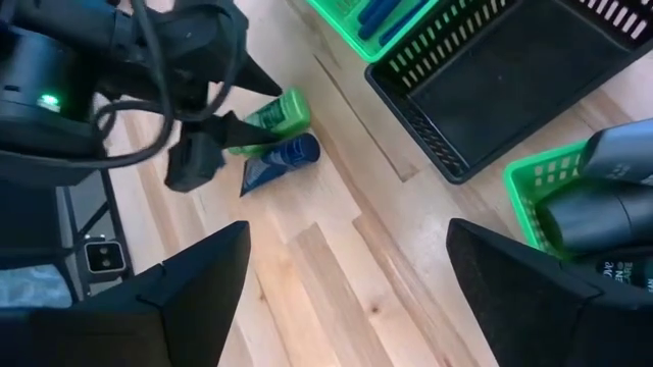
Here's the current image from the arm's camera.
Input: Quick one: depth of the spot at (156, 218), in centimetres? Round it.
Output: About 44 centimetres.
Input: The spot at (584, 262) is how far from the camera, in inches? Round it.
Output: About 7 inches.
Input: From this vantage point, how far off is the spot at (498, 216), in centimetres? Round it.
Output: About 24 centimetres.
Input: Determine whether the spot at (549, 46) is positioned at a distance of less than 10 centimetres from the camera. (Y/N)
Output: N.
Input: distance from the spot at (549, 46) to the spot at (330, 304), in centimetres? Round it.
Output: About 27 centimetres.
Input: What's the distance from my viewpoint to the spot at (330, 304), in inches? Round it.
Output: About 12 inches.
